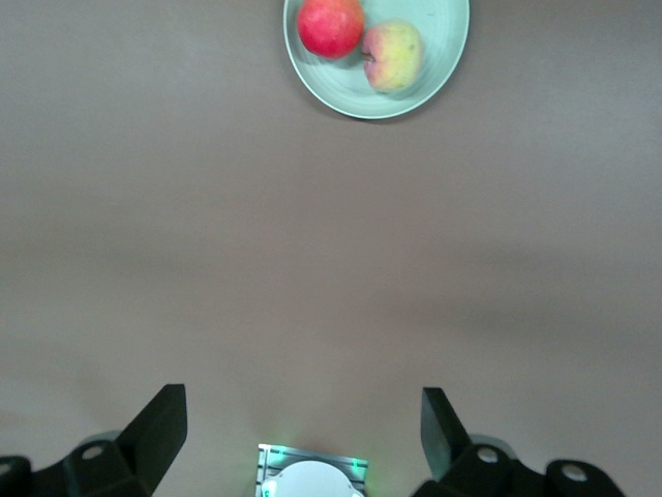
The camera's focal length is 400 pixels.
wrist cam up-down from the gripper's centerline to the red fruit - 28.4 centimetres up
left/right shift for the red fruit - 0.9 centimetres to the right
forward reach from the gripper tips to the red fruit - 33.2 centimetres
